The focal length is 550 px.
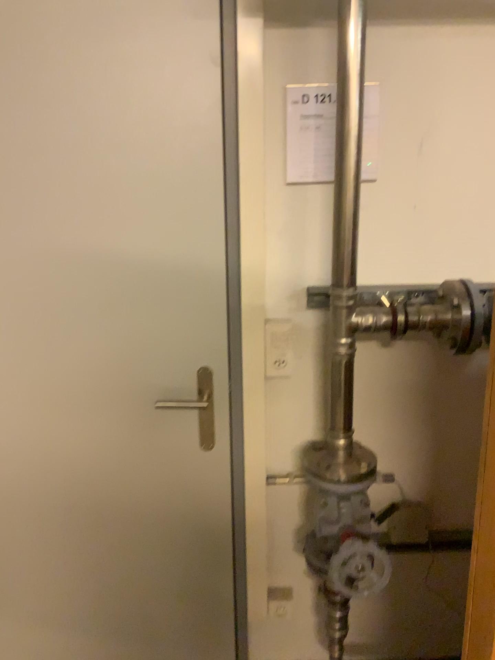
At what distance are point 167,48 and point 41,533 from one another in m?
1.29

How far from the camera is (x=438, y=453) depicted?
1.50m

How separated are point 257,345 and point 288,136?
507 millimetres

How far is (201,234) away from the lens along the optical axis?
1326mm

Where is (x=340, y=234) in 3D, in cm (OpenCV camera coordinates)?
(19, -18, 112)

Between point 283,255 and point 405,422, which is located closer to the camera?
point 283,255

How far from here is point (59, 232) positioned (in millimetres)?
1318

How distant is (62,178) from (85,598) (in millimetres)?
1167

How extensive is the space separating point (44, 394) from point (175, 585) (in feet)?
2.19

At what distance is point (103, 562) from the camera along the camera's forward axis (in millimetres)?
1550

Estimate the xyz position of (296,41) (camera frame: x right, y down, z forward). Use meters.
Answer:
(0.11, -0.63, 1.23)

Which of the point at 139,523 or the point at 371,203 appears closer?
the point at 371,203

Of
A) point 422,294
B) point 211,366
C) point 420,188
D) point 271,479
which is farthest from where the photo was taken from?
point 271,479

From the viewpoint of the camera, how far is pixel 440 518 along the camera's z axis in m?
1.54

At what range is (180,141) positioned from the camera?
1272mm

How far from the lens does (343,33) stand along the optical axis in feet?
3.59

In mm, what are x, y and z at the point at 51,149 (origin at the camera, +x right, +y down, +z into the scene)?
(-450, -400, 1271)

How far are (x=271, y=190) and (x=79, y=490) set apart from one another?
3.08 feet

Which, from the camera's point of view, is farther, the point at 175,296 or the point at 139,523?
the point at 139,523

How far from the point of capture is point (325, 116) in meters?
1.28

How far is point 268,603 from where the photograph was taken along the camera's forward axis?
5.28ft

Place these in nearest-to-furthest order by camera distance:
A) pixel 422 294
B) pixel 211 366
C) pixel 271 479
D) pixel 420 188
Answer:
pixel 422 294, pixel 420 188, pixel 211 366, pixel 271 479

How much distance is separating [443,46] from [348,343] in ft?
2.32
